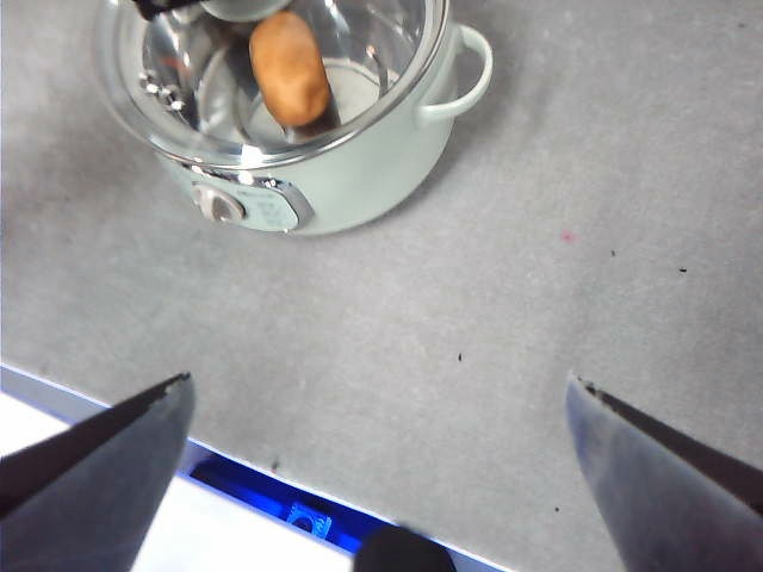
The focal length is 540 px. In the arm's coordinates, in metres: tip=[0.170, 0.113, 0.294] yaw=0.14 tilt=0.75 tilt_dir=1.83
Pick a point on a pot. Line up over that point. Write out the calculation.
Pot: pixel (347, 179)
Where the gripper would land: (428, 460)
Offset right in the image ~ -0.050 m
Offset up in the image ~ 0.181 m
Image right, in the arm's axes = (cos(yaw), sin(yaw)) = (cos(0.14), sin(0.14)) = (0.990, 0.140)
Image up, in the arm's axes = (-sin(yaw), cos(yaw)) = (-0.140, 0.990)
Move = offset right * image right + offset up * image up = -0.050 * (0.990, 0.140) + 0.181 * (-0.140, 0.990) = (-0.075, 0.172) m
Goal = tip + move = (0.170, 0.113) + (-0.075, 0.172) = (0.095, 0.285) m
Length of the move = sqrt((-0.075)**2 + 0.172**2) = 0.188 m
Lined up before the move (within 0.02 m)? 0.188 >= 0.02, so no
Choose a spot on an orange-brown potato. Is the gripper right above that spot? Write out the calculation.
Orange-brown potato: pixel (289, 67)
Where the gripper would land: (428, 460)
Offset right in the image ~ -0.092 m
Offset up in the image ~ 0.261 m
Image right, in the arm's axes = (cos(yaw), sin(yaw)) = (cos(0.14), sin(0.14)) = (0.990, 0.140)
Image up, in the arm's axes = (-sin(yaw), cos(yaw)) = (-0.140, 0.990)
Move = offset right * image right + offset up * image up = -0.092 * (0.990, 0.140) + 0.261 * (-0.140, 0.990) = (-0.128, 0.246) m
Goal = tip + move = (0.170, 0.113) + (-0.128, 0.246) = (0.042, 0.359) m
Length of the move = sqrt((-0.128)**2 + 0.246**2) = 0.277 m
Lined up (within 0.02 m)? 0.277 >= 0.02, so no
